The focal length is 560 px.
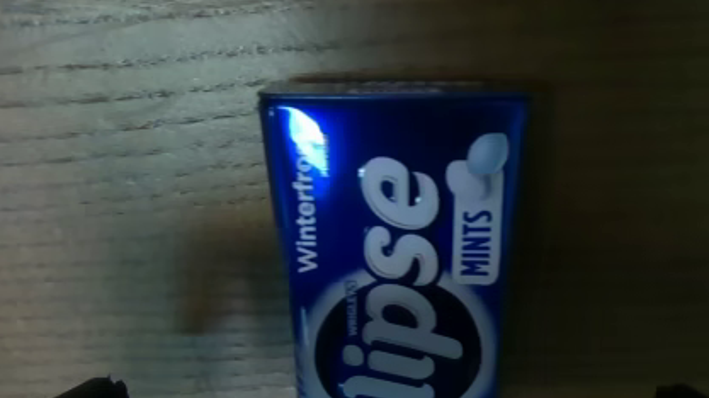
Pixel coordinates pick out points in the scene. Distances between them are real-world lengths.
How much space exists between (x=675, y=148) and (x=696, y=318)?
1.43 inches

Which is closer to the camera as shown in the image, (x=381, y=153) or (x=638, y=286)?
(x=381, y=153)

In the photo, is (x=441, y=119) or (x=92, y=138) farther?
(x=92, y=138)

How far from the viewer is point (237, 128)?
0.328 ft

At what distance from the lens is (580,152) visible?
3.89 inches

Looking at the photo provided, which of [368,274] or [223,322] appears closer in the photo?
[368,274]

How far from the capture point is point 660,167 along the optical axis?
0.099 meters

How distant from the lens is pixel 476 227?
3.18 inches

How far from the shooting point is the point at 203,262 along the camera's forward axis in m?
0.108

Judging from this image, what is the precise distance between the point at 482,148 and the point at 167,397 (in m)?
0.083

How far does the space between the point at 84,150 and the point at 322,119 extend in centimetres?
5.0

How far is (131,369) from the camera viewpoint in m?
0.115

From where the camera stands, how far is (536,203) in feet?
0.334

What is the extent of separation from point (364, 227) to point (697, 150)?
65mm

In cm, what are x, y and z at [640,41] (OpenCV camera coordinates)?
(4.9, -2.7, 9.3)

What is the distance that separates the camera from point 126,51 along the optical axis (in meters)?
0.097

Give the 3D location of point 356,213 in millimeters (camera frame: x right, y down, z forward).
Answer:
(0, 2, 81)

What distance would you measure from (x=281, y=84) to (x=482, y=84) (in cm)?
3.5

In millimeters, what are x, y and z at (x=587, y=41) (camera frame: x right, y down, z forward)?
(40, -27, 94)

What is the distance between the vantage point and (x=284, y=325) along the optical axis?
0.111 meters

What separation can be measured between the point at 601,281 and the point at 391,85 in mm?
56
